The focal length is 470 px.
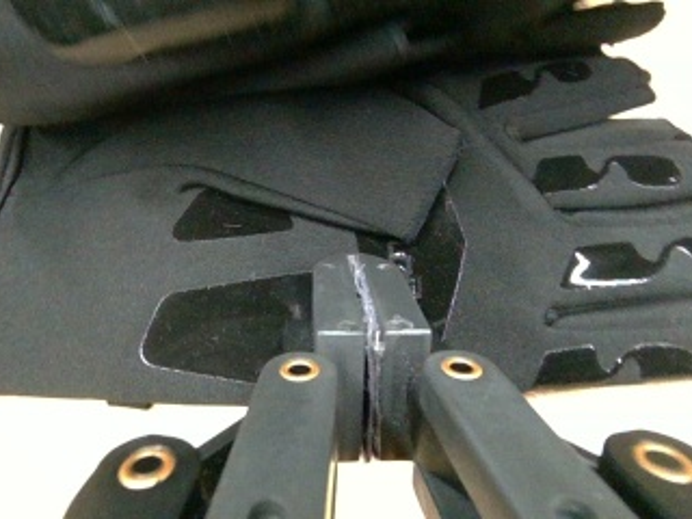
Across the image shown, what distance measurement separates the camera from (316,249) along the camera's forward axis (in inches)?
5.00

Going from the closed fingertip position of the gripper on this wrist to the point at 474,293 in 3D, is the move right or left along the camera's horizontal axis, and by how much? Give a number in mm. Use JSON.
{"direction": "right", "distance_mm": 31}

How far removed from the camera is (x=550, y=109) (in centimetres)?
15.5

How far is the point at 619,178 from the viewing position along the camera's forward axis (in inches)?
5.62

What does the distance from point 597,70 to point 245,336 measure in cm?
14.5

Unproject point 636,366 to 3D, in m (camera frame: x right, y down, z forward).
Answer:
(0.070, 0.026, 0.118)

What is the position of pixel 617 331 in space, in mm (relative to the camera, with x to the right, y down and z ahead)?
(70, 19, 126)

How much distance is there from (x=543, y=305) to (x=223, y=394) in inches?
3.17

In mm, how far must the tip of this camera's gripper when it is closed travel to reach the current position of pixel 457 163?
62

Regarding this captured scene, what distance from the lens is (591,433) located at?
0.104 meters

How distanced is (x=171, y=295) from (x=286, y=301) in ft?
0.100

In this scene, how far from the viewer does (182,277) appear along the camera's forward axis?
12.2cm

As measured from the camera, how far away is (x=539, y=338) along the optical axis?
4.33 inches

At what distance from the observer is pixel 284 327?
0.114 metres

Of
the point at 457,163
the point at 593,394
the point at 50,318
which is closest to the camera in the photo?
the point at 593,394

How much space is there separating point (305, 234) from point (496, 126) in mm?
72

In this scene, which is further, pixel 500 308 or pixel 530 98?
pixel 530 98

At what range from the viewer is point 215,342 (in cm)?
11.3

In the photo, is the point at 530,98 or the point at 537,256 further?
the point at 530,98

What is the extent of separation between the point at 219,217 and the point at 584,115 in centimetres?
11.9

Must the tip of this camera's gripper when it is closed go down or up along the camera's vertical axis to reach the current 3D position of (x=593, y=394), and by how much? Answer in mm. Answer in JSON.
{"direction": "down", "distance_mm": 23}

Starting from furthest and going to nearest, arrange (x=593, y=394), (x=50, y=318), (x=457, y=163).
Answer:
1. (x=457, y=163)
2. (x=50, y=318)
3. (x=593, y=394)

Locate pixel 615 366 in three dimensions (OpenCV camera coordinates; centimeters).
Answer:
(6.2, 2.5, 11.2)

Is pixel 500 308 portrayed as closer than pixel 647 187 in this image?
Yes

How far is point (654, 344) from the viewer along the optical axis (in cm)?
12.5

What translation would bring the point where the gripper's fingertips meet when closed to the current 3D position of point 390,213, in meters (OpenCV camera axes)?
(0.011, -0.019, 0.018)
